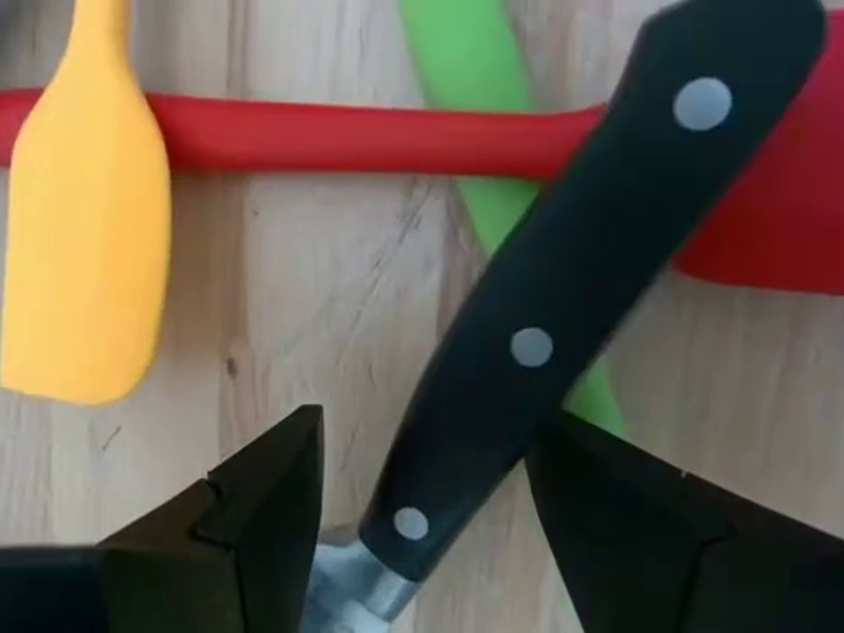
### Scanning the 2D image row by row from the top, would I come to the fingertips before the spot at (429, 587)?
Yep

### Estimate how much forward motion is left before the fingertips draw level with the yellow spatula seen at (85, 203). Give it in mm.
About 8 millimeters

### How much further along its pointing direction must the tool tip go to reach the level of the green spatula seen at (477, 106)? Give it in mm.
About 7 millimeters

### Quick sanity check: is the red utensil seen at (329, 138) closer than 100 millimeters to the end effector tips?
Yep

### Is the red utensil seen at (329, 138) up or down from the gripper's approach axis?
Up

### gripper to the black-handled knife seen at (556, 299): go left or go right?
Right

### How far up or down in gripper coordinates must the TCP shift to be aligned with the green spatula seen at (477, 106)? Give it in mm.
57 millimeters up

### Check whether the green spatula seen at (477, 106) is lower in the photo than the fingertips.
Nope

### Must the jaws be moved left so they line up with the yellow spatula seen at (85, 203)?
Yep

